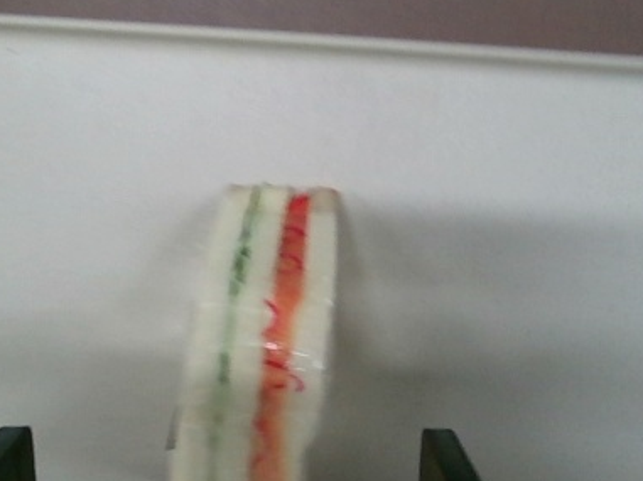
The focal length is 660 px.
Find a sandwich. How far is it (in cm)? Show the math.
Pixel: (252, 372)
Edges: (180, 394), (319, 413)
Size in pixels = √((319 − 180)² + (413 − 394)²) = 140 px
Actual size ≈ 4.9 cm
Depth = focal length × actual size ÷ size in pixels = 660 × 4.9 ÷ 140 = 23.1 cm
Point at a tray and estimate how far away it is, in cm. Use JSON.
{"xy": [547, 254], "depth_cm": 27.9}
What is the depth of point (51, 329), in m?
0.300
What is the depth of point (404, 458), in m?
0.302
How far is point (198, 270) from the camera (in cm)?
28.9
